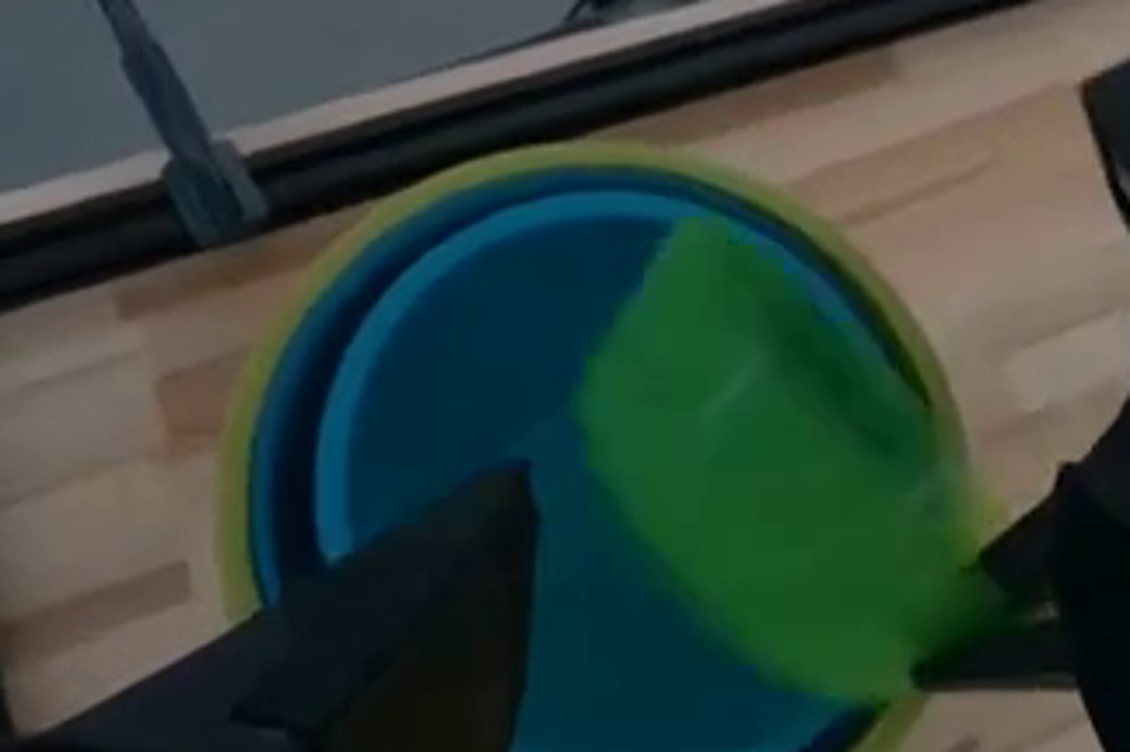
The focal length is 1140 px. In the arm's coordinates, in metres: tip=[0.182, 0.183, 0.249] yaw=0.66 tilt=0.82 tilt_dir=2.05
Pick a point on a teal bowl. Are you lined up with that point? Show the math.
Teal bowl: pixel (624, 620)
Going straight down, the gripper lands at: (615, 732)
Gap right in the picture ≈ 0.001 m
Gap up in the picture ≈ 0.026 m
Picture right, in the arm's axes = (cos(yaw), sin(yaw)) = (cos(0.66), sin(0.66)) = (0.790, 0.613)
Picture up, in the arm's axes = (-sin(yaw), cos(yaw)) = (-0.613, 0.790)
Move = gap right * picture right + gap up * picture up = 0.001 * (0.790, 0.613) + 0.026 * (-0.613, 0.790) = (-0.015, 0.021) m
Goal = tip + move = (0.182, 0.183) + (-0.015, 0.021) = (0.167, 0.204) m
Length of the move = sqrt((-0.015)^2 + 0.021^2) = 0.026 m
Lined up (within 0.02 m)? 0.026 >= 0.02, so no
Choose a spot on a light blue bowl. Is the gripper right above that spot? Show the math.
Light blue bowl: pixel (474, 386)
Going straight down, the gripper lands at: (615, 732)
Gap right in the picture ≈ -0.040 m
Gap up in the picture ≈ 0.083 m
Picture right, in the arm's axes = (cos(yaw), sin(yaw)) = (cos(0.66), sin(0.66)) = (0.790, 0.613)
Picture up, in the arm's axes = (-sin(yaw), cos(yaw)) = (-0.613, 0.790)
Move = gap right * picture right + gap up * picture up = -0.040 * (0.790, 0.613) + 0.083 * (-0.613, 0.790) = (-0.082, 0.041) m
Goal = tip + move = (0.182, 0.183) + (-0.082, 0.041) = (0.100, 0.224) m
Length of the move = sqrt((-0.082)^2 + 0.041^2) = 0.092 m
Lined up (within 0.02 m)? 0.092 >= 0.02, so no
